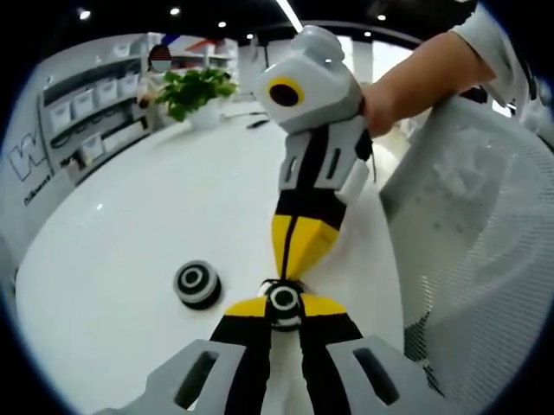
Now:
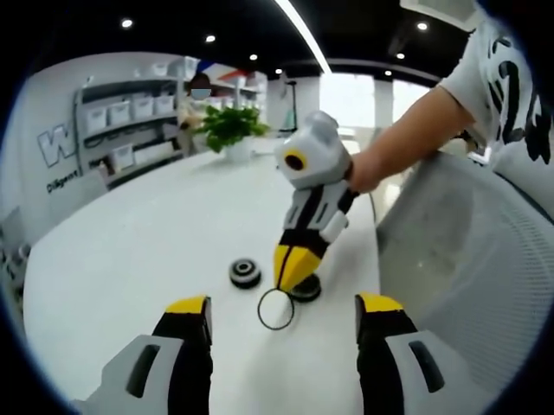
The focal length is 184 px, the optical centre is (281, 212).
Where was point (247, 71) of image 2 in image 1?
[215, 39]
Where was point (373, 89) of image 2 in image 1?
[351, 50]
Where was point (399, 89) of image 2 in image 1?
[379, 50]
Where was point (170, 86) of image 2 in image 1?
[134, 65]
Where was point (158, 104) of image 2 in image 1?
[123, 85]
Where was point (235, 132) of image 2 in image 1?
[198, 96]
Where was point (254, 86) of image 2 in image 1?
[224, 53]
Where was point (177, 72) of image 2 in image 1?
[140, 49]
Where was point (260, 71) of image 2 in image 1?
[230, 37]
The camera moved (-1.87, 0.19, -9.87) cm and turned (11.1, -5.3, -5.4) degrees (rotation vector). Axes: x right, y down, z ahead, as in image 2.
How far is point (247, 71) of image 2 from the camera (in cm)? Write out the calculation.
In image 1: (215, 39)
Lens distortion: too large to triangulate
Estimated depth: about 352.1 cm
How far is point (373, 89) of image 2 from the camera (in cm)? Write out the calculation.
In image 1: (351, 50)
Lens distortion: too large to triangulate
Estimated depth: about 369.9 cm
